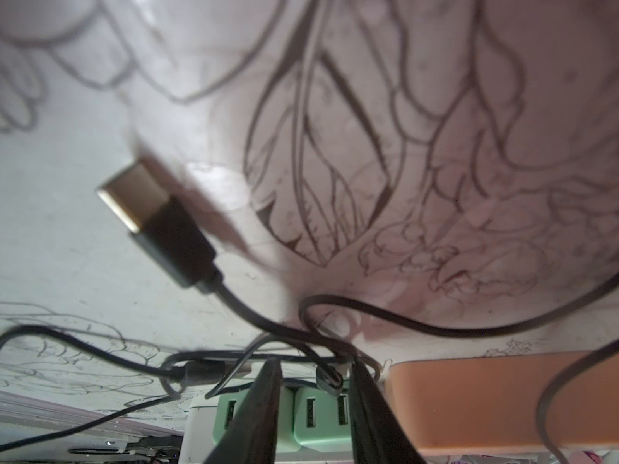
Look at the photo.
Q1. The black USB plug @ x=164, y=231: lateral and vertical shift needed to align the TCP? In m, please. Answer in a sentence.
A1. The horizontal and vertical correction to target the black USB plug @ x=164, y=231 is 0.03m to the left and 0.06m up.

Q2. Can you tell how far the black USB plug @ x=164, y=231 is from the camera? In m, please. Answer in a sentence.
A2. The camera depth at the black USB plug @ x=164, y=231 is 0.05m.

